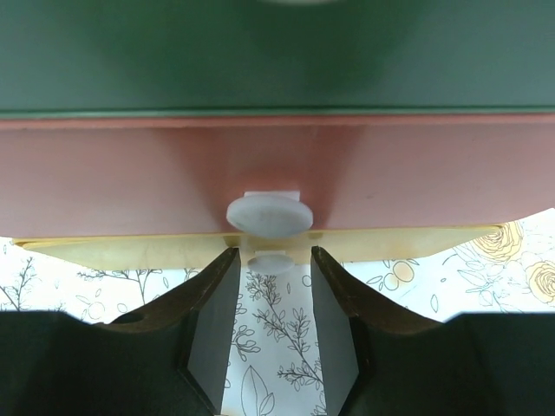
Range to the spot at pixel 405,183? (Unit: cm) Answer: roughly 9.2 cm
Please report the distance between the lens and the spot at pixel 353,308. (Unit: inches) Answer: roughly 3.2 in
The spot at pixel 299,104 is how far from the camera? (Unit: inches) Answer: roughly 2.4 in
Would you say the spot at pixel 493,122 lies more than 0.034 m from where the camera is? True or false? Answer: true
